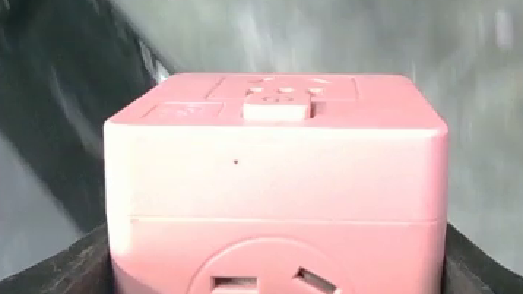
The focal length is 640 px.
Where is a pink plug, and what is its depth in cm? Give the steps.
Position in the image: (276, 171)
Opposite edges: (112, 252), (442, 254)
Apparent size = √((442 - 112)² + (254 - 252)²) = 330 px
True size ≈ 5.6 cm
Depth = focal length · true size / apparent size = 640 · 5.6 / 330 = 10.9 cm
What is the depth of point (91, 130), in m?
0.389
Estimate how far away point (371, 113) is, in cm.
11.3
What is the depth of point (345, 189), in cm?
10.3
